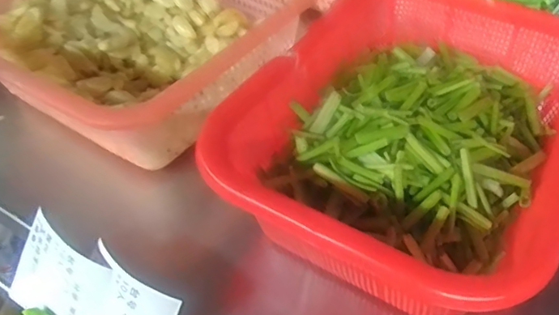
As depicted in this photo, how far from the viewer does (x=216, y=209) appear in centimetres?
36.4

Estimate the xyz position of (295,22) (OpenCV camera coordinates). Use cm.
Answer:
(1.2, -9.3, 34.6)

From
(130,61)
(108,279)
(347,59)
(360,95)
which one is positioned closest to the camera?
(108,279)

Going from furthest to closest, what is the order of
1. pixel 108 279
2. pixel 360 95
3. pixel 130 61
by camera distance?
pixel 130 61 → pixel 360 95 → pixel 108 279

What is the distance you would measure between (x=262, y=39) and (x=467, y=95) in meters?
0.138

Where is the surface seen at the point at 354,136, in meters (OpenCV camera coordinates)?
(0.044, -0.012, 0.288)

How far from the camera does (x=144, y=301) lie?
262 mm

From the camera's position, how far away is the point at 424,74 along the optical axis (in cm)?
31.8

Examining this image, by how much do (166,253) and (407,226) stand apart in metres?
0.184

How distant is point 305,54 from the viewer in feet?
1.040

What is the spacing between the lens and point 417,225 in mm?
264

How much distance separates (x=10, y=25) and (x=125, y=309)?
240 mm

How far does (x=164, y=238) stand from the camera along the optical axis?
1.212 feet

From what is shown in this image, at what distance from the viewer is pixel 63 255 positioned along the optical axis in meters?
0.280

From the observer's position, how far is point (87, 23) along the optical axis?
0.416 meters

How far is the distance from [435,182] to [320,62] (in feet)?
0.370

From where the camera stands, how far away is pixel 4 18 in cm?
38.4

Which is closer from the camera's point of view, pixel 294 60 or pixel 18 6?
pixel 294 60

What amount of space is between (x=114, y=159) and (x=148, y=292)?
13.4cm

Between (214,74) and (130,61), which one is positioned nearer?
(214,74)

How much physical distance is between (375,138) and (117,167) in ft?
0.611

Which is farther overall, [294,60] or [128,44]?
[128,44]

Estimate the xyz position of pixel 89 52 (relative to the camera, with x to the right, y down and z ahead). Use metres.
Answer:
(-0.142, -0.080, 0.401)
